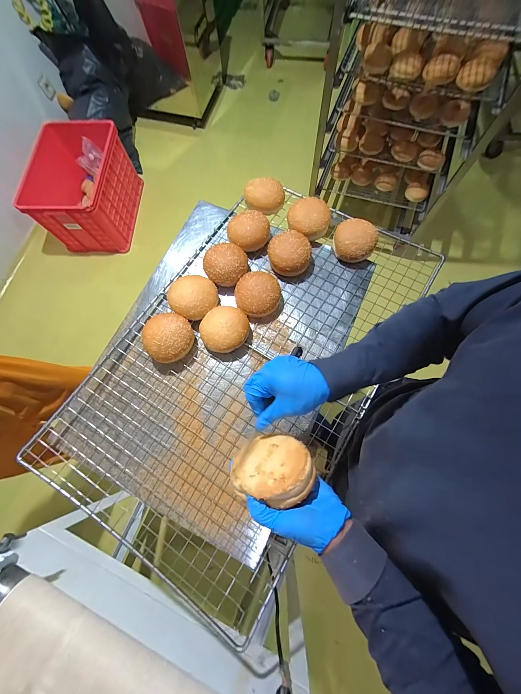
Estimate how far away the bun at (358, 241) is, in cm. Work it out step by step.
Edges: (332, 240), (378, 240)
Physical span ~ 10.9 cm
Span in pixels = 378 - 332 = 46 px
Focal length ~ 260 px
Distance from the camera = focal length * physical span / span in pixels = 260 * 10.9 / 46 = 61.6 cm
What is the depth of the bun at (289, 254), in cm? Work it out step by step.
Edges: (289, 229), (289, 278)
Physical span ~ 11.6 cm
Span in pixels = 278 - 229 = 49 px
Distance from the camera = focal length * physical span / span in pixels = 260 * 11.6 / 49 = 61.6 cm
